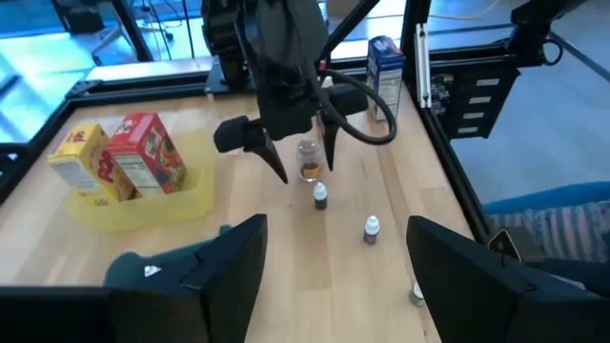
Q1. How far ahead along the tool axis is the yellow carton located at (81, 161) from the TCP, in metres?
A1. About 0.263 metres.

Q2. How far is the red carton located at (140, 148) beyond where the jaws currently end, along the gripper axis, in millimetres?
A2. 281 millimetres in the pointing direction.

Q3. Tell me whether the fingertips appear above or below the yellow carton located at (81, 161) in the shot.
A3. The fingertips appear below the yellow carton located at (81, 161) in the shot.

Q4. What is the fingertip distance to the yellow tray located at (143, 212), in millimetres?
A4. approx 387 millimetres

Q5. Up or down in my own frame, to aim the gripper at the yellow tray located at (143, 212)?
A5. Go down.

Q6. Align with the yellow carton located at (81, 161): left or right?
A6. Left, no doubt.

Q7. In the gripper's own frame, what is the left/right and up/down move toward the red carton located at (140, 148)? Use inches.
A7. Move the gripper 8.8 inches left and 1.8 inches down.

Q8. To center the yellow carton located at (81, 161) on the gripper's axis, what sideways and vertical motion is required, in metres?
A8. You'd move 0.291 metres left and 0.058 metres down.

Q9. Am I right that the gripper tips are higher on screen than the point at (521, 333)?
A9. Yes.

